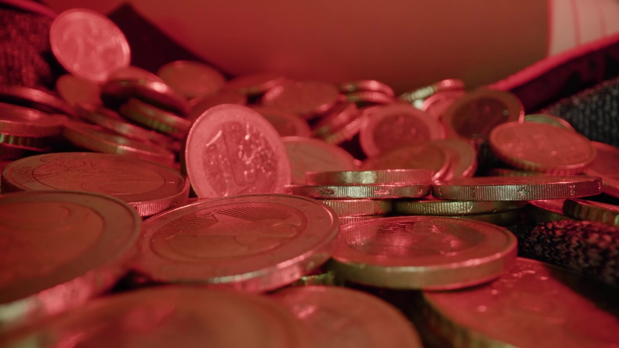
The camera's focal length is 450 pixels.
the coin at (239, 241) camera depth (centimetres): 5.7
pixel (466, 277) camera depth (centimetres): 5.3
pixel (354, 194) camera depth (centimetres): 7.2
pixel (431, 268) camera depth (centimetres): 5.2
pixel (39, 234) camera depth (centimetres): 5.0
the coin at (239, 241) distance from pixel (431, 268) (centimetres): 2.3
